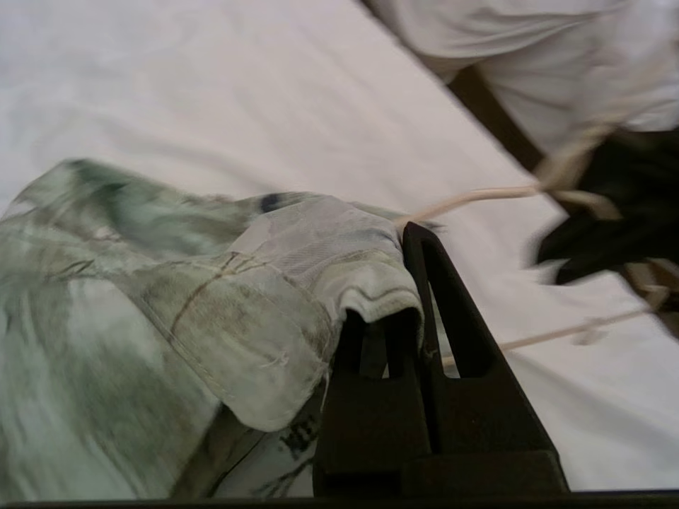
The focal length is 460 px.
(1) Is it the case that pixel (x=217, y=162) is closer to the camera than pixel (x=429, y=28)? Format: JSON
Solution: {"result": true}
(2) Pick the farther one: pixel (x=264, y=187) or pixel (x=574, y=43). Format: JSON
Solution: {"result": "pixel (x=574, y=43)"}
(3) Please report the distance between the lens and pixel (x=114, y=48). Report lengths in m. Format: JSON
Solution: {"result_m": 0.486}
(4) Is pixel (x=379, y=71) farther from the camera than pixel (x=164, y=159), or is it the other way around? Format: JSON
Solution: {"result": "pixel (x=379, y=71)"}
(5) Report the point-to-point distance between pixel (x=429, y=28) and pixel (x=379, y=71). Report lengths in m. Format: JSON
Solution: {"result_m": 0.336}
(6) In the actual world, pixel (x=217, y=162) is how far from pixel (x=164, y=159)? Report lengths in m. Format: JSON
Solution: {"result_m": 0.046}
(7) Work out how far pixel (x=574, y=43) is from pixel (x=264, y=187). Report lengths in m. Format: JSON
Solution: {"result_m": 0.730}
